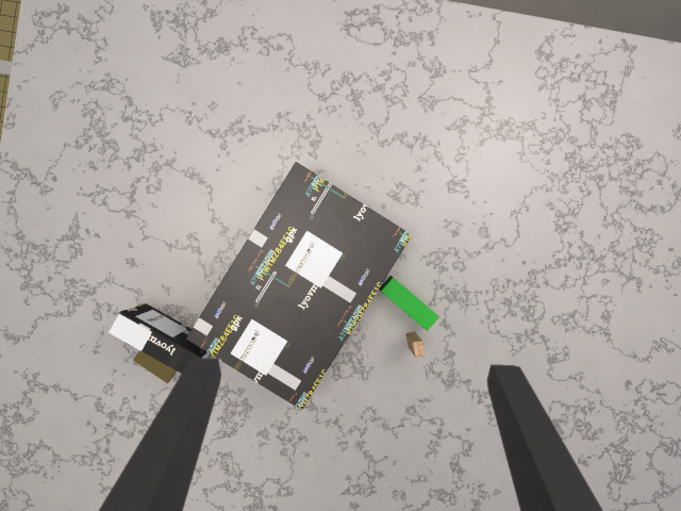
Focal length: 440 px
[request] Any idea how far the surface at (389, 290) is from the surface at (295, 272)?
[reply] approximately 11.9 cm
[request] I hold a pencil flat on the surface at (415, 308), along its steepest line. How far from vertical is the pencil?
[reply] approximately 90°
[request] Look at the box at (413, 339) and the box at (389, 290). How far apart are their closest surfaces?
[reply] approximately 1.1 cm
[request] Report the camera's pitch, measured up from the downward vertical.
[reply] approximately 2°
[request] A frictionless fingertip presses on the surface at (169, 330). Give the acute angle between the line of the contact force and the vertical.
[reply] approximately 90°
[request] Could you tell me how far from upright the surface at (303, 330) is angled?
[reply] approximately 90°
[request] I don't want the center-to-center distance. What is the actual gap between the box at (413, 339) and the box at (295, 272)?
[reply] approximately 6.8 cm
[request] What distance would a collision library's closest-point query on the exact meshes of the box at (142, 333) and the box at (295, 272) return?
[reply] approximately 1.0 cm
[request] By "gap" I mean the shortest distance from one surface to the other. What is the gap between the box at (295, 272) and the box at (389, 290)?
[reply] approximately 1.0 cm
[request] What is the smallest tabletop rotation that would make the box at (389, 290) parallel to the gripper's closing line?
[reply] approximately 40°
